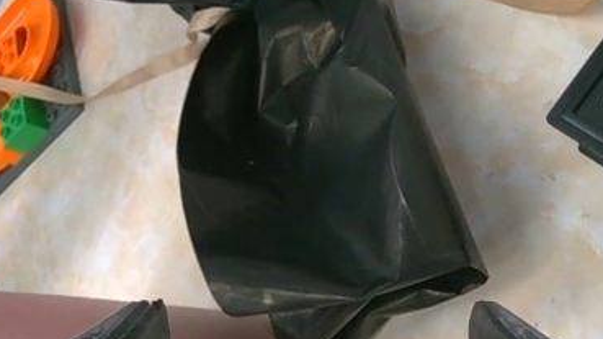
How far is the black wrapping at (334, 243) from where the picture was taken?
Depth: 27.2 centimetres.
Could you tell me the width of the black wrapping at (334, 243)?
Around 10.8 centimetres, I'd say.
